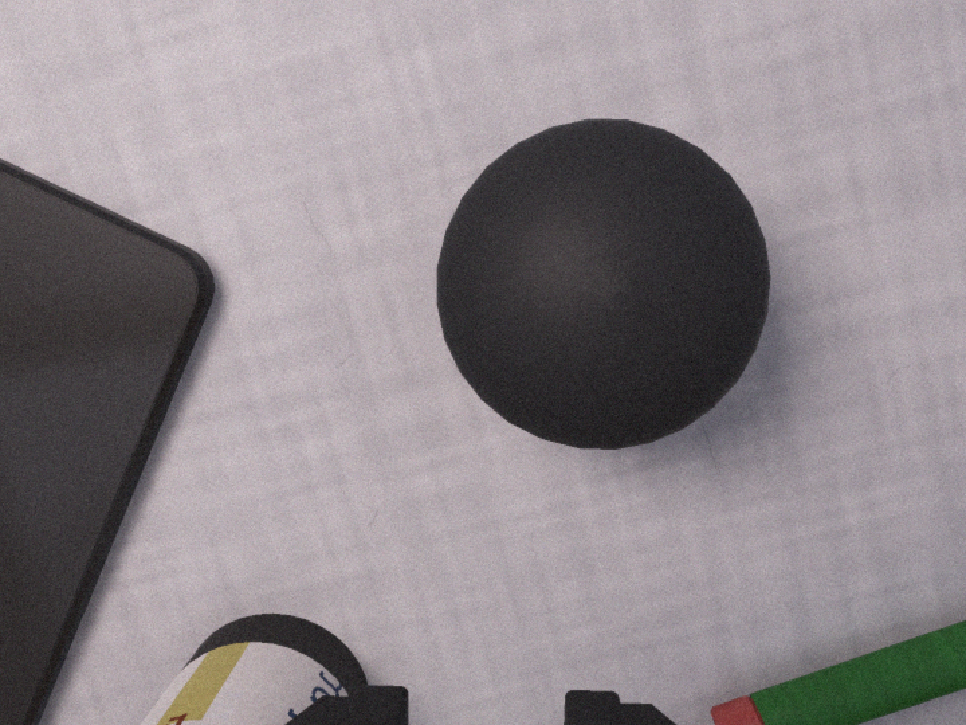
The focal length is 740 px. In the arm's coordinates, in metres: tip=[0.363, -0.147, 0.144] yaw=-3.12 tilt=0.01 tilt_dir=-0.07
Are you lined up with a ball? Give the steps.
Ball: at (603, 283)
Going straight down, the gripper lands at: (495, 451)
Gap right in the image ≈ 0.017 m
Gap up in the image ≈ 0.048 m
Image right, in the arm's axes = (cos(yaw), sin(yaw)) = (cos(-3.12), sin(-3.12)) = (-1.000, -0.022)
Image up, in the arm's axes = (-sin(yaw), cos(yaw)) = (0.022, -1.000)
Move = gap right × image right + gap up × image up = 0.017 × (-1.000, -0.022) + 0.048 × (0.022, -1.000) = (-0.016, -0.048) m
Target = tip + move = (0.363, -0.147) + (-0.016, -0.048) = (0.347, -0.195) m
Distance to move = √((-0.016)² + (-0.048)²) = 0.051 m
Lined up (within 0.02 m)? 0.051 ≥ 0.02, so no
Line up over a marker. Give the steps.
Marker: at (859, 685)
Going straight down, the gripper lands at: (495, 451)
Gap right in the image ≈ 0.094 m
Gap up in the image ≈ -0.056 m
Image right, in the arm's axes = (cos(yaw), sin(yaw)) = (cos(-3.12), sin(-3.12)) = (-1.000, -0.022)
Image up, in the arm's axes = (-sin(yaw), cos(yaw)) = (0.022, -1.000)
Move = gap right × image right + gap up × image up = 0.094 × (-1.000, -0.022) + (-0.056) × (0.022, -1.000) = (-0.095, 0.054) m
Target = tip + move = (0.363, -0.147) + (-0.095, 0.054) = (0.268, -0.093) m
Distance to move = √((-0.095)² + 0.054²) = 0.109 m
Lined up before moving (within 0.02 m)? 0.109 ≥ 0.02, so no
